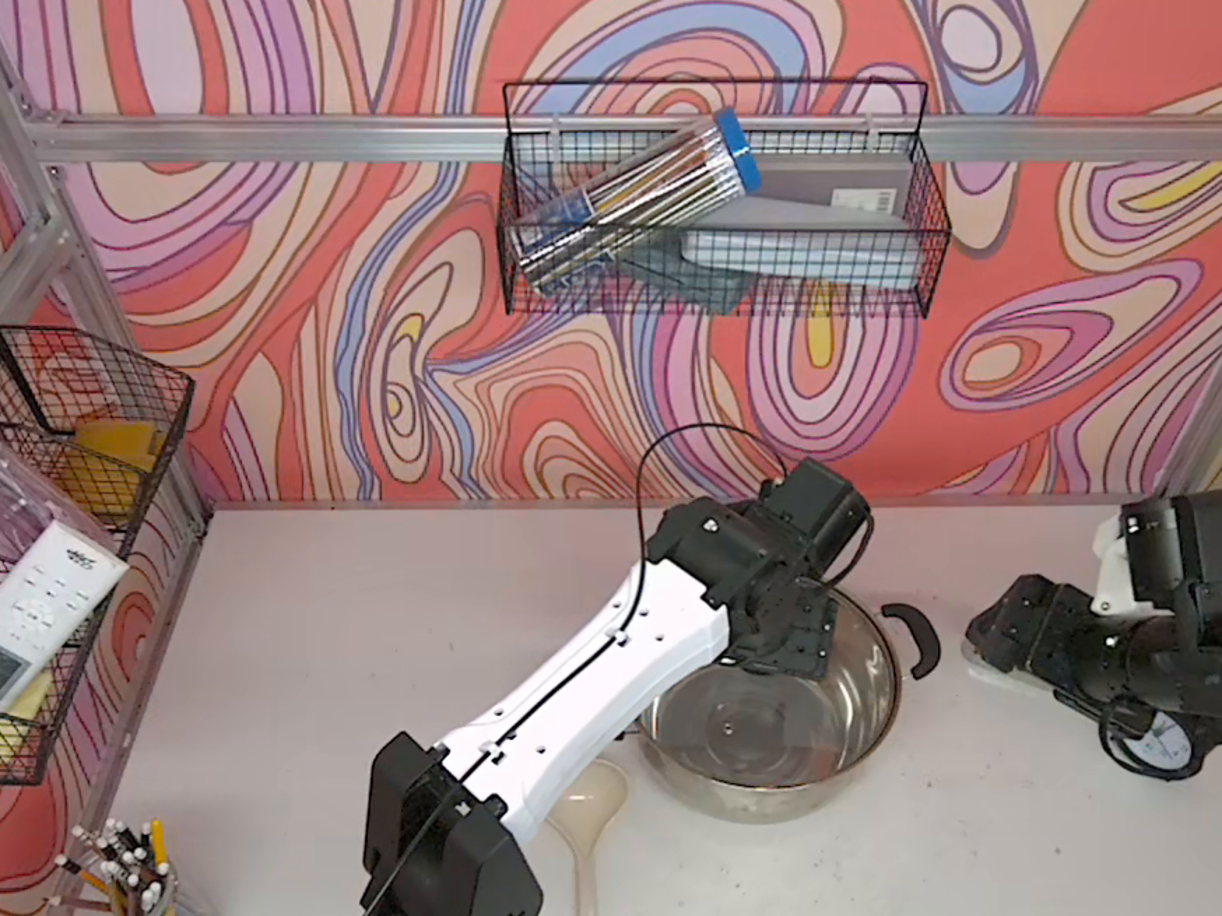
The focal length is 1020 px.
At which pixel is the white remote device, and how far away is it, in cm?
(58, 585), 69.5 cm
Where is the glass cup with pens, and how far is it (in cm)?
(125, 871), 75.1 cm
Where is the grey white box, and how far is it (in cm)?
(814, 221), 89.6 cm
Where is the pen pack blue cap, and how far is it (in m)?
(710, 162), 0.792 m
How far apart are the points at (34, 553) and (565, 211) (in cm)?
46.5
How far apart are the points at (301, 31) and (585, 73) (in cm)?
24.0
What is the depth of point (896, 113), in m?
0.921
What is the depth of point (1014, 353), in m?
1.124
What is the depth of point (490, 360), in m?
1.119
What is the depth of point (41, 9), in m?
0.839
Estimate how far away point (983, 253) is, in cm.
102.8
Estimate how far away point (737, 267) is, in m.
0.822
